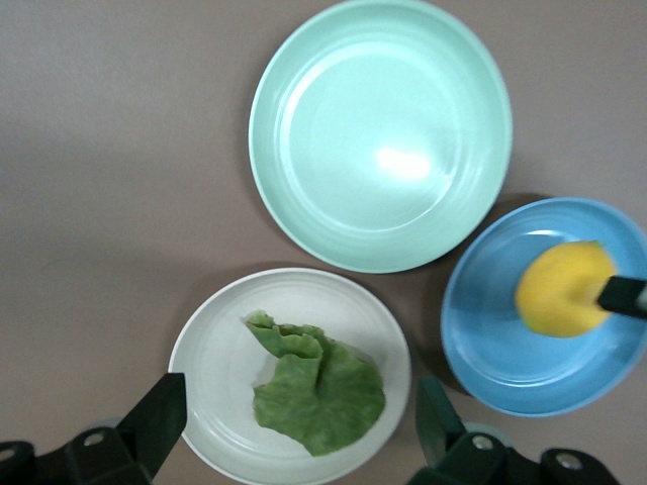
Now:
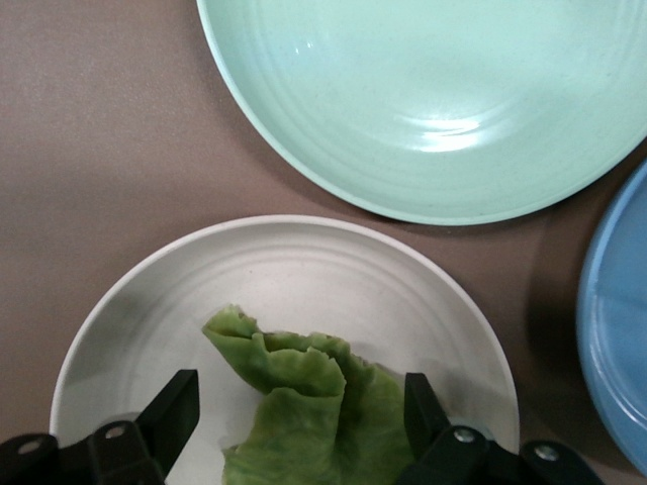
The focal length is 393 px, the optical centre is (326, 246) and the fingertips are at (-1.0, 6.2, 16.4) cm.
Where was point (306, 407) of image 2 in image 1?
[301, 364]
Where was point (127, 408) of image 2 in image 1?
[200, 365]
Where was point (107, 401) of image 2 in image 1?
[190, 361]
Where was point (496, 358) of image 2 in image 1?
[399, 338]
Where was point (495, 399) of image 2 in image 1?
[400, 358]
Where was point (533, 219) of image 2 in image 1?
[423, 268]
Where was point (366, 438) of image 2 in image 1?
[332, 379]
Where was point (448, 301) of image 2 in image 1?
[375, 310]
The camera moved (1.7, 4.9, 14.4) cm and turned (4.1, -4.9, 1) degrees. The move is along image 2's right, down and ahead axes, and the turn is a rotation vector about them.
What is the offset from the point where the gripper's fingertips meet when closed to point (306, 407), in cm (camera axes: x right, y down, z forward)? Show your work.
Match in image 1: (301, 364)
Lens distortion: small
Without the rotation = (301, 364) rotated by (-4.1, 4.9, -1) degrees = (337, 395)
Shift in x = 337 − 306 = 31 px
Pixels from centre = 337 − 326 = 11 px
Depth = (focal length × move right − pixels from centre × move ahead) ÷ shift = (393 × 1.7 − 11 × 14.4) ÷ 31 = (668.1 − 158.4) ÷ 31 = 509.7 ÷ 31 = 16.4 cm
Right of the camera = (x − centre x) × depth ÷ focal length = (306 − 326) × 16.4 ÷ 393 = -0.8 cm
Down from the camera = (y − centre y) × depth ÷ focal length = (407 − 246) × 16.4 ÷ 393 = 6.7 cm
From the fingertips = (right, down, depth) − fingertips = (-0.8, 6.7, 16.4) − (-1.0, 6.2, 16.4) = (0.2, 0.5, 0.0) cm
Between the fingers? yes
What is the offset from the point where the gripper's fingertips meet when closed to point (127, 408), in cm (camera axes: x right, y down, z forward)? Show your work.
Match in image 1: (200, 365)
Lens distortion: small
Without the rotation = (200, 365) rotated by (-4.1, 4.9, -1) degrees = (236, 395)
Shift in x = 236 − 127 = 109 px
Pixels from centre = 236 − 326 = -90 px
Depth = (focal length × move right − pixels from centre × move ahead) ÷ shift = (393 × 1.7 − (-90) × 14.4) ÷ 109 = (668.1 − (-1296)) ÷ 109 = 1964.1 ÷ 109 = 18.0 cm
Right of the camera = (x − centre x) × depth ÷ focal length = (127 − 326) × 18.0 ÷ 393 = -9.1 cm
Down from the camera = (y − centre y) × depth ÷ focal length = (408 − 246) × 18.0 ÷ 393 = 7.4 cm
From the fingertips = (right, down, depth) − fingertips = (-9.1, 7.4, 18.0) − (-1.0, 6.2, 16.4) = (-8.1, 1.2, 1.6) cm
Between the fingers? no
